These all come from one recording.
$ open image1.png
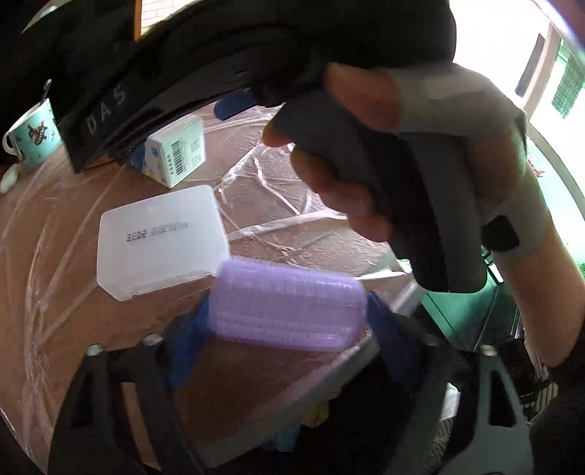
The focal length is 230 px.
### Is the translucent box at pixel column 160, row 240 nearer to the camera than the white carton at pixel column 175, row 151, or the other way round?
the translucent box

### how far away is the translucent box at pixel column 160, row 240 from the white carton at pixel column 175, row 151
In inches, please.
3.1 in

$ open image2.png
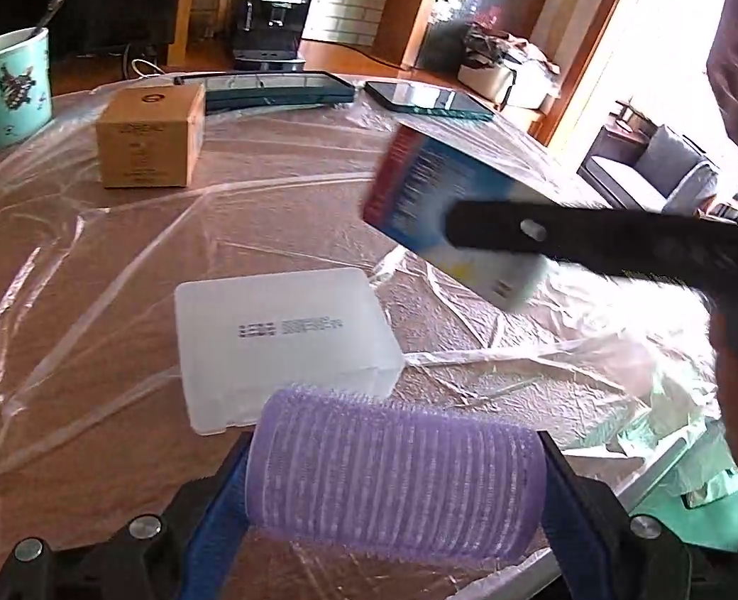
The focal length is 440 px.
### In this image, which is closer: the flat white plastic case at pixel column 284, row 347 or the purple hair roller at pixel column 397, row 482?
the purple hair roller

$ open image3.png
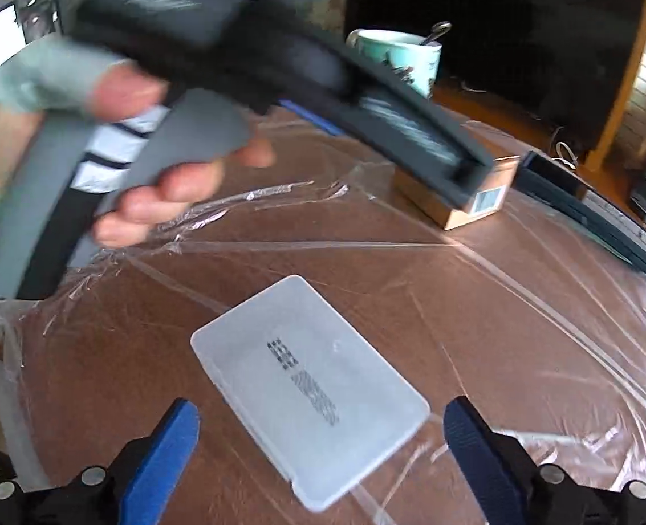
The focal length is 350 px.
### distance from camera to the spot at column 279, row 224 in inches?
8.2 in

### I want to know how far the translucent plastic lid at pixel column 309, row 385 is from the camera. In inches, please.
4.6 in

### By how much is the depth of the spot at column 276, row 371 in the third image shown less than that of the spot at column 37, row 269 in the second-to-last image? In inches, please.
2.0 in

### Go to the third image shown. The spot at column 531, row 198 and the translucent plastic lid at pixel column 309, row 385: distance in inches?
9.5 in

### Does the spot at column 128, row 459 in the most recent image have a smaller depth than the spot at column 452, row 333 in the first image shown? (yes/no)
yes

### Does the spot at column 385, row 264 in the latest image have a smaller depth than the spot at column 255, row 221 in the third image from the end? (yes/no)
no

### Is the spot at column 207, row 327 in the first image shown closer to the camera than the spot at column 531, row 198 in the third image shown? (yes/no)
yes

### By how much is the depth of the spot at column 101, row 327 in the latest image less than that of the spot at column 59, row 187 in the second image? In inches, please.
2.3 in

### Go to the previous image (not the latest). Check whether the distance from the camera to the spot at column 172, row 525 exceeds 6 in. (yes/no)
no

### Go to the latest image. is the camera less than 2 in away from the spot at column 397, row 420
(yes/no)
no

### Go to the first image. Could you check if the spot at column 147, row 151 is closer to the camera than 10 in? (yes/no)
yes

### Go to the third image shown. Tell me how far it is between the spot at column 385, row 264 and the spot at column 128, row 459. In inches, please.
6.1 in

